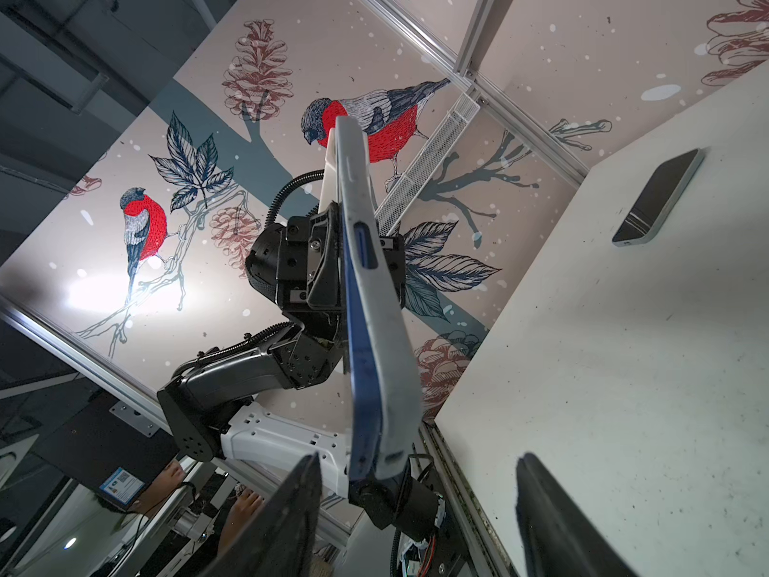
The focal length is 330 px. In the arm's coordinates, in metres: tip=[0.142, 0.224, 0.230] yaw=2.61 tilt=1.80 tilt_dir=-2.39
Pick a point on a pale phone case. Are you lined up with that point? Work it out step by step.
Pale phone case: pixel (392, 350)
Going straight down, the gripper lands at: (415, 468)
Offset right in the picture ≈ 0.024 m, after correcting for the viewing angle (in raw pixels, the point is left of the landing spot)
Offset up in the picture ≈ -0.008 m, after correcting for the viewing angle (in raw pixels, the point is above the landing spot)
Picture right, in the arm's axes = (cos(yaw), sin(yaw)) = (cos(2.61), sin(2.61)) = (-0.862, 0.507)
Picture up, in the arm's axes = (-sin(yaw), cos(yaw)) = (-0.507, -0.862)
Move = offset right × picture right + offset up × picture up = 0.024 × (-0.862, 0.507) + (-0.008) × (-0.507, -0.862) = (-0.017, 0.019) m
New position = tip + move = (0.142, 0.224) + (-0.017, 0.019) = (0.125, 0.243) m
Distance to move = √((-0.017)² + 0.019²) = 0.025 m
Lined up (within 0.02 m)? 0.025 ≥ 0.02, so no
